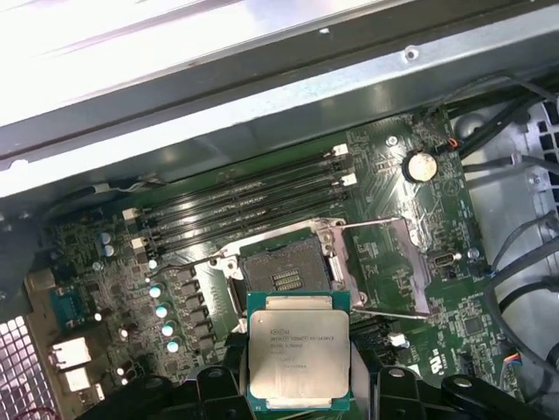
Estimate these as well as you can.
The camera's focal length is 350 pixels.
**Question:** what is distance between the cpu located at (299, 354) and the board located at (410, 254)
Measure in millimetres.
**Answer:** around 144 mm

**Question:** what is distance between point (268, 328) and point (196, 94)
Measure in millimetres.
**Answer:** around 95 mm

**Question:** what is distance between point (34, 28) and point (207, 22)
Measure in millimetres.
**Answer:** around 133 mm

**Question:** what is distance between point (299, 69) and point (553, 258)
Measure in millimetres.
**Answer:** around 276 mm

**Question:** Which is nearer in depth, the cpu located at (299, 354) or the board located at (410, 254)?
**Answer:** the cpu

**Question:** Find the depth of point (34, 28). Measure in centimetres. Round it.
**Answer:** around 26 cm

